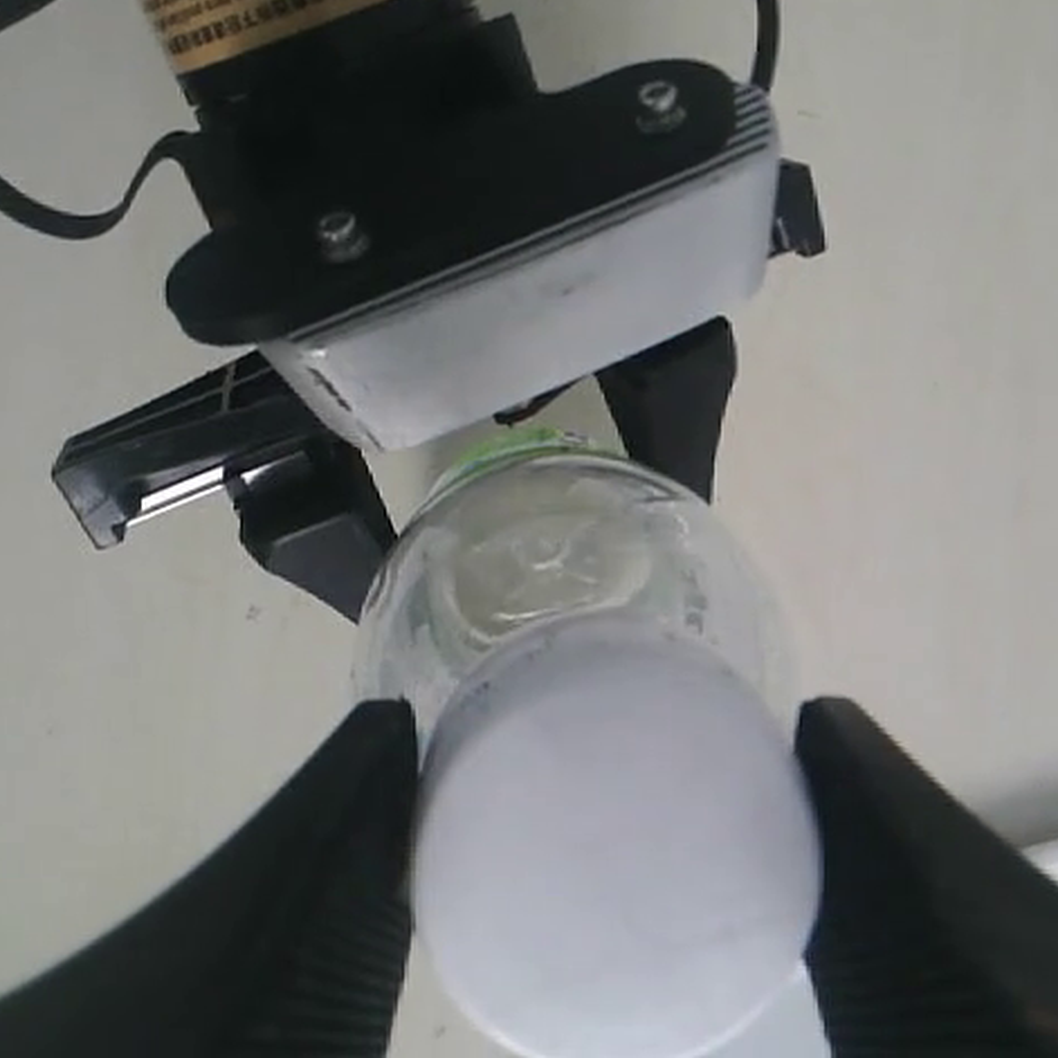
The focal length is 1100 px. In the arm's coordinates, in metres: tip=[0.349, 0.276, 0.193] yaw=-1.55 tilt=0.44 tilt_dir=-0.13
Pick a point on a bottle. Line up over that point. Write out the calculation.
Bottle: at (578, 632)
Where the gripper would land: (609, 794)
Error right in the picture ≈ -0.005 m
Error up in the picture ≈ 0.018 m
Picture right, in the arm's axes = (cos(yaw), sin(yaw)) = (cos(-1.55), sin(-1.55)) = (0.021, -1.000)
Picture up, in the arm's axes = (-sin(yaw), cos(yaw)) = (1.000, 0.021)
Move = error right × picture right + error up × picture up = -0.005 × (0.021, -1.000) + 0.018 × (1.000, 0.021) = (0.018, 0.005) m
Target = tip + move = (0.349, 0.276) + (0.018, 0.005) = (0.367, 0.281) m
Length of the move = √(0.018² + 0.005²) = 0.019 m
Already lined up (within 0.02 m)? 0.019 < 0.02, so yes
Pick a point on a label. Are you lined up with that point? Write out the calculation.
Label: at (207, 23)
Where the gripper would land: (609, 794)
Error right in the picture ≈ -0.059 m
Error up in the picture ≈ 0.107 m
Picture right, in the arm's axes = (cos(yaw), sin(yaw)) = (cos(-1.55), sin(-1.55)) = (0.021, -1.000)
Picture up, in the arm's axes = (-sin(yaw), cos(yaw)) = (1.000, 0.021)
Move = error right × picture right + error up × picture up = -0.059 × (0.021, -1.000) + 0.107 × (1.000, 0.021) = (0.106, 0.061) m
Target = tip + move = (0.349, 0.276) + (0.106, 0.061) = (0.455, 0.337) m
Length of the move = √(0.106² + 0.061²) = 0.122 m
Lined up (within 0.02 m)? 0.122 ≥ 0.02, so no
